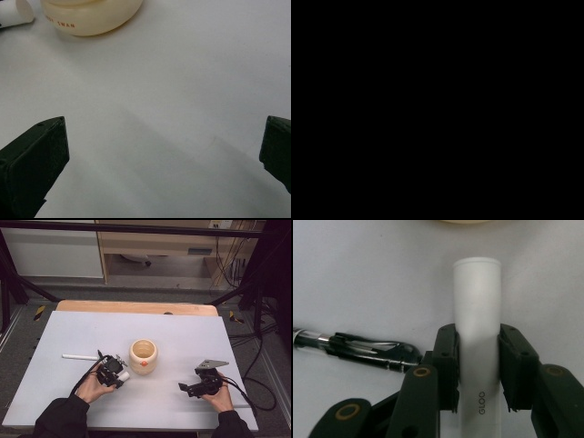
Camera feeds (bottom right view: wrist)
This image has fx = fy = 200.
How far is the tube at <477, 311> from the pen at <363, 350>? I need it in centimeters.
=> Close to 6.5 centimeters.
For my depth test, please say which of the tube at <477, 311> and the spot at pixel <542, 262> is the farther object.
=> The spot at pixel <542, 262> is farther.
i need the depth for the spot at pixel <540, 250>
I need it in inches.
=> The depth is 4.4 inches.
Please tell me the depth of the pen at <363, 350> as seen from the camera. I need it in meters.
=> About 0.107 meters from the camera.
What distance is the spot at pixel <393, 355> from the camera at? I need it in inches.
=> It's roughly 4.2 inches from the lens.
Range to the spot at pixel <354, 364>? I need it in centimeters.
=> Roughly 11.7 centimeters.
